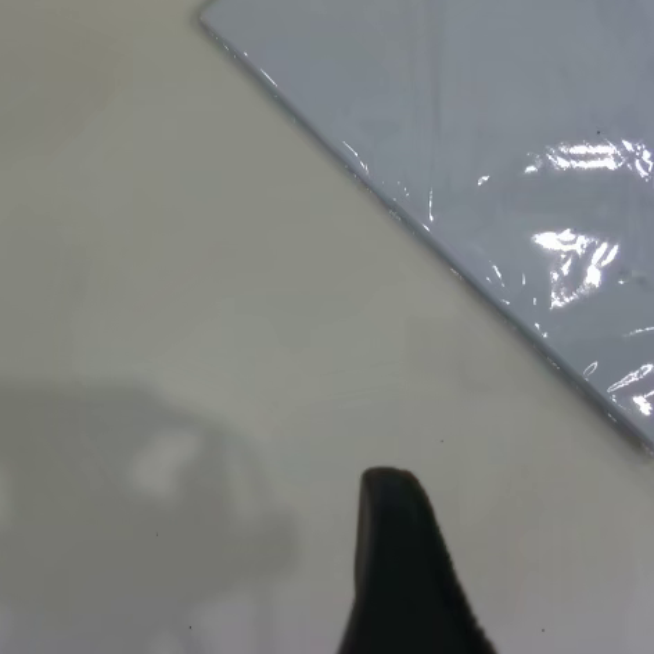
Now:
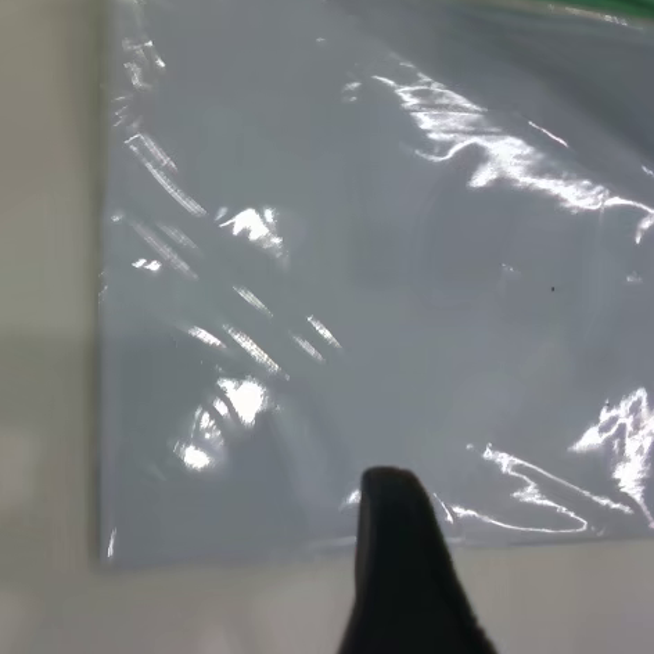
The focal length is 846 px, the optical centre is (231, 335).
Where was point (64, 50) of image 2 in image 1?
out of view
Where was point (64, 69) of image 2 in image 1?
out of view
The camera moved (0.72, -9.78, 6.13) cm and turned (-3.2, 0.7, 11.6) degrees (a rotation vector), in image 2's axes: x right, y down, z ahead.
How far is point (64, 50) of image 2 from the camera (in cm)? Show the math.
Match in image 1: out of view, so can't triangulate
Estimated depth: about 29.5 cm
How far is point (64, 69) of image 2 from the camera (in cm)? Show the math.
Match in image 1: out of view, so can't triangulate
Estimated depth: about 29.4 cm
